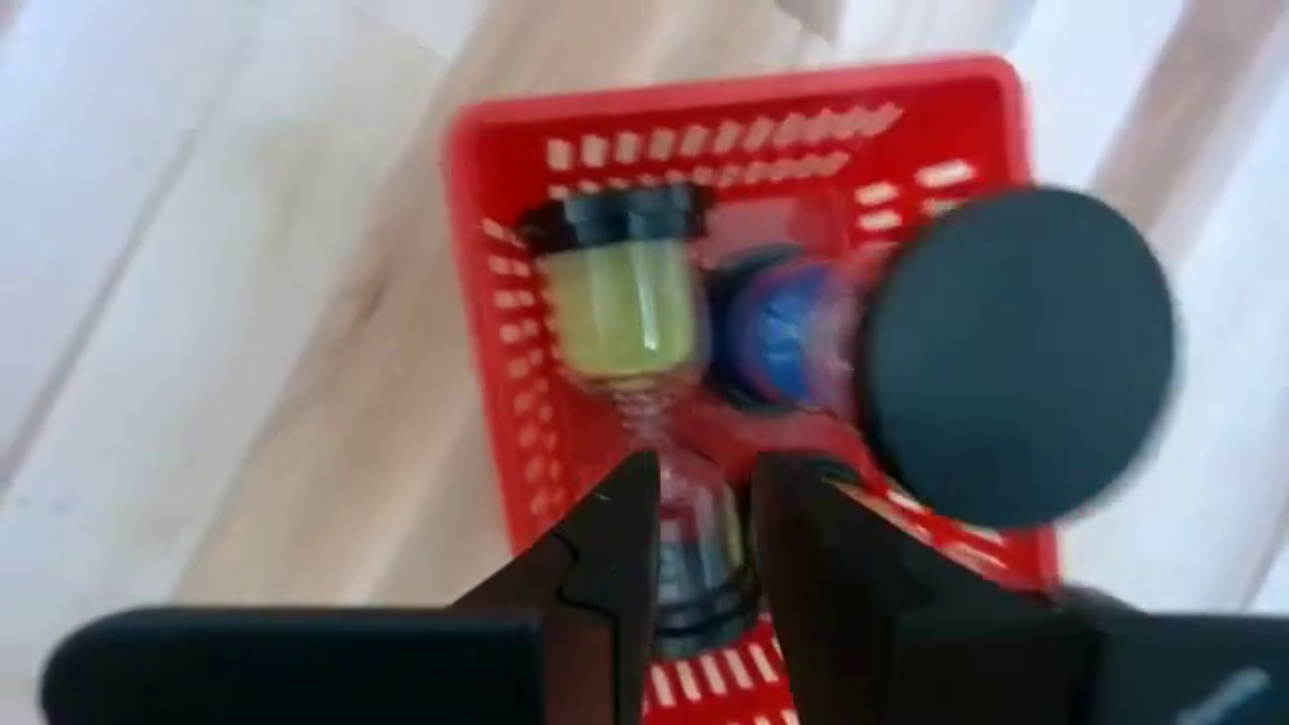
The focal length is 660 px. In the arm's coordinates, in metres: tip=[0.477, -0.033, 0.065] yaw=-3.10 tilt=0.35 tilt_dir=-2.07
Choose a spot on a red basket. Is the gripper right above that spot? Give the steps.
Red basket: at (504, 242)
Going straight down, the gripper lands at: (634, 414)
Gap right in the picture ≈ -0.033 m
Gap up in the picture ≈ 0.041 m
Picture right, in the arm's axes = (cos(yaw), sin(yaw)) = (cos(-3.10), sin(-3.10)) = (-0.999, -0.042)
Picture up, in the arm's axes = (-sin(yaw), cos(yaw)) = (0.042, -0.999)
Move = gap right × picture right + gap up × picture up = -0.033 × (-0.999, -0.042) + 0.041 × (0.042, -0.999) = (0.035, -0.040) m
New position = tip + move = (0.477, -0.033) + (0.035, -0.040) = (0.512, -0.073) m
Distance to move = √(0.035² + (-0.040)²) = 0.053 m
Lined up (within 0.02 m)? 0.053 ≥ 0.02, so no
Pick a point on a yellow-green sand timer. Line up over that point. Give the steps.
Yellow-green sand timer: at (625, 313)
Going straight down, the gripper lands at: (634, 414)
Gap right in the picture ≈ -0.010 m
Gap up in the picture ≈ 0.027 m
Picture right, in the arm's axes = (cos(yaw), sin(yaw)) = (cos(-3.10), sin(-3.10)) = (-0.999, -0.042)
Picture up, in the arm's axes = (-sin(yaw), cos(yaw)) = (0.042, -0.999)
Move = gap right × picture right + gap up × picture up = -0.010 × (-0.999, -0.042) + 0.027 × (0.042, -0.999) = (0.011, -0.027) m
New position = tip + move = (0.477, -0.033) + (0.011, -0.027) = (0.488, -0.060) m
Distance to move = √(0.011² + (-0.027)²) = 0.029 m
Lined up already (within 0.02 m)? 0.029 ≥ 0.02, so no
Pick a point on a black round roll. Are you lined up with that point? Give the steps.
Black round roll: at (1018, 353)
Going straight down, the gripper lands at: (634, 414)
Gap right in the picture ≈ 0.027 m
Gap up in the picture ≈ 0.022 m
Picture right, in the arm's axes = (cos(yaw), sin(yaw)) = (cos(-3.10), sin(-3.10)) = (-0.999, -0.042)
Picture up, in the arm's axes = (-sin(yaw), cos(yaw)) = (0.042, -0.999)
Move = gap right × picture right + gap up × picture up = 0.027 × (-0.999, -0.042) + 0.022 × (0.042, -0.999) = (-0.026, -0.023) m
New position = tip + move = (0.477, -0.033) + (-0.026, -0.023) = (0.451, -0.056) m
Distance to move = √((-0.026)² + (-0.023)²) = 0.035 m
Lined up (within 0.02 m)? 0.035 ≥ 0.02, so no
